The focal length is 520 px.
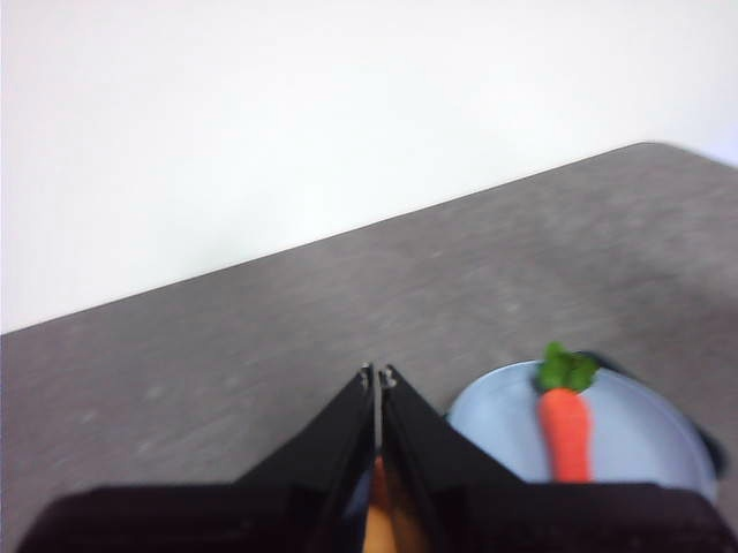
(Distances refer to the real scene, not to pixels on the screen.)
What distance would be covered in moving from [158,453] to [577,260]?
1.817ft

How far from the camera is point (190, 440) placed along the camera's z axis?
1.645 feet

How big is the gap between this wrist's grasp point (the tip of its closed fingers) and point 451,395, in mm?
413

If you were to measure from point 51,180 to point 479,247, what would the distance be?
54.0 centimetres

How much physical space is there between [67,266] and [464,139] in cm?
57.8

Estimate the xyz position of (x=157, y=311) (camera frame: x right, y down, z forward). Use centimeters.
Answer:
(-28.2, 4.4, 67.3)

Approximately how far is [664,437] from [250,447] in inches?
14.54

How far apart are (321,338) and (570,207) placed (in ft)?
1.534

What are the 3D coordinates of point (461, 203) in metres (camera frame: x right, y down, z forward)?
(0.140, -0.123, 0.869)

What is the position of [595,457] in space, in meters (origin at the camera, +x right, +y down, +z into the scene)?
(0.187, 0.155, 0.451)

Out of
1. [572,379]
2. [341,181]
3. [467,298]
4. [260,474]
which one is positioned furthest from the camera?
[341,181]

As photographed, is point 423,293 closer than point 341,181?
Yes

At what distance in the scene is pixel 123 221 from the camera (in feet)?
2.117

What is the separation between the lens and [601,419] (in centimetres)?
48.2

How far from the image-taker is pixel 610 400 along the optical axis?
492 millimetres

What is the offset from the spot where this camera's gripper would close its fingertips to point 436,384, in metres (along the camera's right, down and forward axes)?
(0.061, 0.084, 0.410)

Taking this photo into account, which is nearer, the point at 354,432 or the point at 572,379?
the point at 354,432

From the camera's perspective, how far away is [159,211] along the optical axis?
0.660 meters

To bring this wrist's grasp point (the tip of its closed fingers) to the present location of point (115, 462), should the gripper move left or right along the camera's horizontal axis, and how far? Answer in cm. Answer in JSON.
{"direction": "left", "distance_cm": 24.2}

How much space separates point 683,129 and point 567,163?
28.6 cm

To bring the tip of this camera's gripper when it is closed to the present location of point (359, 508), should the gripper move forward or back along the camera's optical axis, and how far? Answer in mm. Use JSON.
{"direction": "back", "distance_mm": 28}

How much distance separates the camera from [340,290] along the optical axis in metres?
0.685

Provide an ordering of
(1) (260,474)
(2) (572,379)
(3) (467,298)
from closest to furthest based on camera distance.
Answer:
(1) (260,474), (2) (572,379), (3) (467,298)

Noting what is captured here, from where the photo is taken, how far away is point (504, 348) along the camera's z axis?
0.578 meters

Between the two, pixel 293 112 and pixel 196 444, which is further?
pixel 293 112

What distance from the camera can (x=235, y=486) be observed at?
2.25 inches

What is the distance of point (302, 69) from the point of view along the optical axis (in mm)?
649
